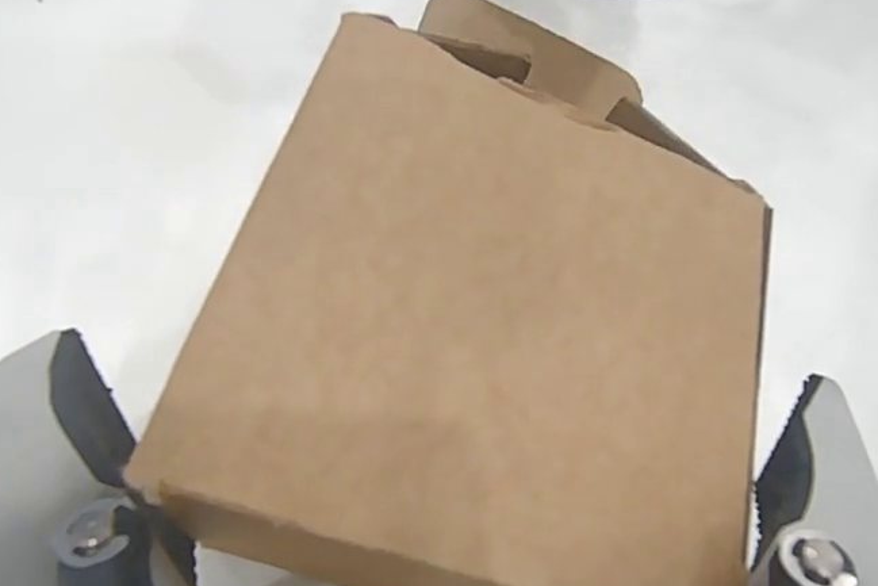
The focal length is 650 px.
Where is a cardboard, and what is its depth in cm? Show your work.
Position in the image: (464, 376)
Edge pixels: (242, 226), (751, 457)
Span in the image = sqrt((751 - 242)**2 + (457 - 226)**2) = 559 px
Physical span ~ 8.2 cm
Distance = focal length * physical span / span in the image = 650 * 8.2 / 559 = 9.5 cm
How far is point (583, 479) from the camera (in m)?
0.088
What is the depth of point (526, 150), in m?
0.106
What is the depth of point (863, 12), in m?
0.312
